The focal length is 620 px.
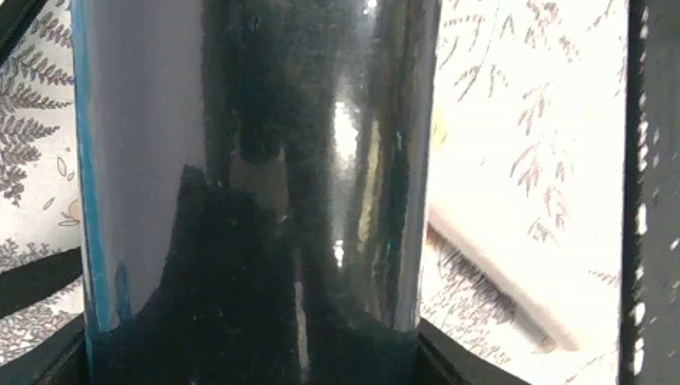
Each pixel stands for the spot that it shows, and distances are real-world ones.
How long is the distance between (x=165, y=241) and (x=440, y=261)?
0.763ft

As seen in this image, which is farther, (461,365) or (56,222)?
(56,222)

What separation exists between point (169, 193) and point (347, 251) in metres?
0.027

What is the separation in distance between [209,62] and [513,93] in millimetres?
283

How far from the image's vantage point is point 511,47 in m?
0.349

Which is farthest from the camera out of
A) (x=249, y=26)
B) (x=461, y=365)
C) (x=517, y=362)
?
(x=517, y=362)

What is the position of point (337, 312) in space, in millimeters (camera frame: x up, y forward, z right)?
(-18, 92, -1)

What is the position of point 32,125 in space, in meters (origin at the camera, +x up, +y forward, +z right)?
(0.031, 0.269, -0.141)

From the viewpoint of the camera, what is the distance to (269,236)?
0.087 m

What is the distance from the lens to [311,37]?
0.084 meters

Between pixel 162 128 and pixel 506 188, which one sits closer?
pixel 162 128

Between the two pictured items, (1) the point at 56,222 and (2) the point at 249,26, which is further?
(1) the point at 56,222

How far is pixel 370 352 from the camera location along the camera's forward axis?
0.319 ft

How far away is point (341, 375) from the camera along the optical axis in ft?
0.310

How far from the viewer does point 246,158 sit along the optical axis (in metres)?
0.085

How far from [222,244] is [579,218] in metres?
0.284

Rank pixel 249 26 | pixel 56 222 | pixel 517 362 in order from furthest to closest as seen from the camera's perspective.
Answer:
pixel 517 362
pixel 56 222
pixel 249 26

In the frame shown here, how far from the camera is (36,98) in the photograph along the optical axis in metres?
0.273

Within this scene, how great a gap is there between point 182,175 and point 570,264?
28.0 cm

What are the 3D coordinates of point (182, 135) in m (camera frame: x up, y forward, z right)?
(0.008, 0.084, -0.022)

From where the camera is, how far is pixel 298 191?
0.087 m

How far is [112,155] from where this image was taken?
0.089 metres

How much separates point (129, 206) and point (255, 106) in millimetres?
25
